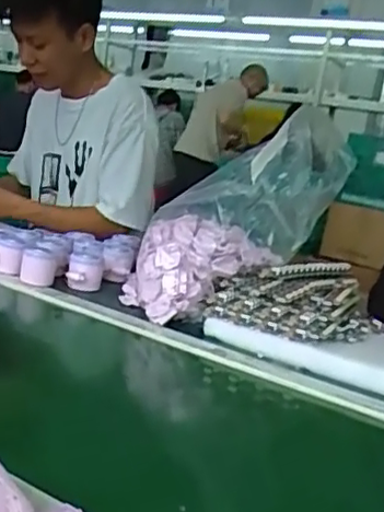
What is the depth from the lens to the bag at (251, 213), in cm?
98.3
